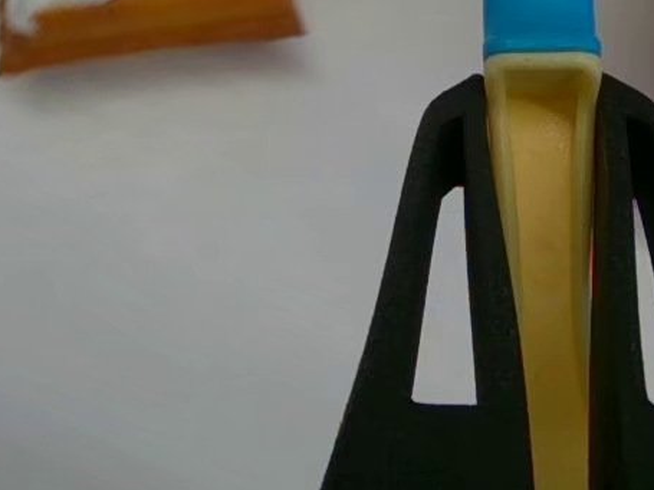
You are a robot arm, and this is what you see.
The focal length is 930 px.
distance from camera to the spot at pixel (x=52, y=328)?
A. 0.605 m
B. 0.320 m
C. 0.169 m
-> B.
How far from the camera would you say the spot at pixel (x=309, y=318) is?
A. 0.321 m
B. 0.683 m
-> A.
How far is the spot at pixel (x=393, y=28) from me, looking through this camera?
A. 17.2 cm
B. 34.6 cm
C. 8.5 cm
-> B.
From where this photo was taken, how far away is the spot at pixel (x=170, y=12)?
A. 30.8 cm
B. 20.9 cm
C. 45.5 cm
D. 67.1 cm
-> A.
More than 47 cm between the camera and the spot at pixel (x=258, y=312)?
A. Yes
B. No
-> B.
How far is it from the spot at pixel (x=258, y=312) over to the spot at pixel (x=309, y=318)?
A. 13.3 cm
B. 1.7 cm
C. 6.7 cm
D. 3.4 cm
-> B.
